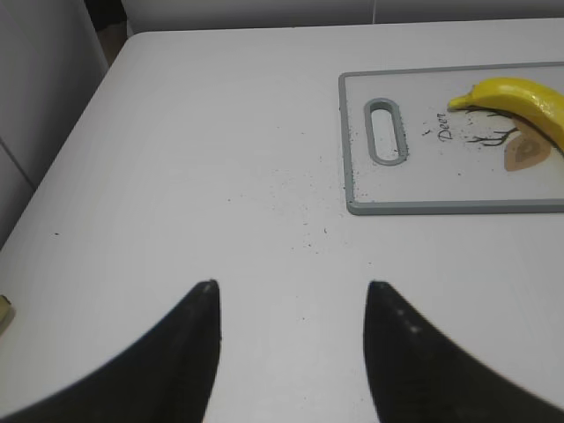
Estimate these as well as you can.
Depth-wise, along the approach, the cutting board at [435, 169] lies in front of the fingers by 32.1 centimetres.
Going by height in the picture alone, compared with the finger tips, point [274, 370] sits lower.
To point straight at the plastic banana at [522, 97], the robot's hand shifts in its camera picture up.
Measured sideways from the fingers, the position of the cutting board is 14.9 centimetres to the right.
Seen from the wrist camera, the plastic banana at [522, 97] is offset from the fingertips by 24.4 centimetres to the right.
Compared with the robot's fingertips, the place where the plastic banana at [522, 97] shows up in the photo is higher.
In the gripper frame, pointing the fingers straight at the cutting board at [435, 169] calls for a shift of 14.9 centimetres to the right and 5.4 centimetres down.
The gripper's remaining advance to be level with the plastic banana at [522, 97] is 36.4 centimetres.
